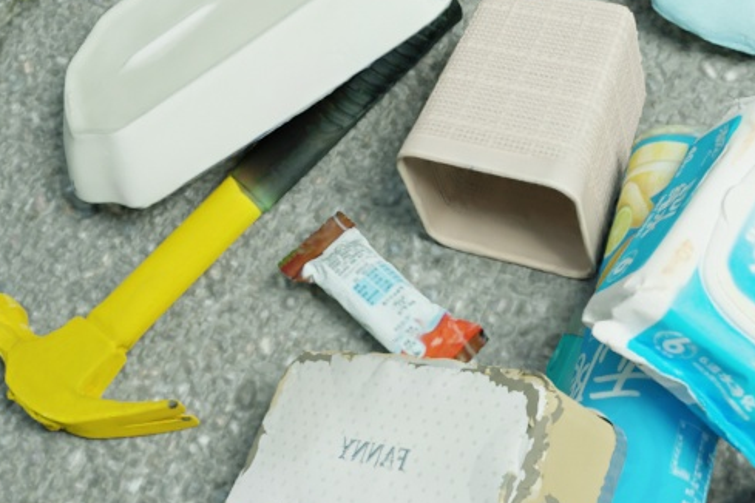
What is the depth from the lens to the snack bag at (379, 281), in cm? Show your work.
Edges: (309, 236), (463, 362)
True span across the view: about 9.6 cm
Span in pixels = sqrt((463 - 309)^2 + (362 - 236)^2) = 199 px
Focal length: about 1420 px
Depth = focal length * true span / span in pixels = 1420 * 9.6 / 199 = 68.5 cm
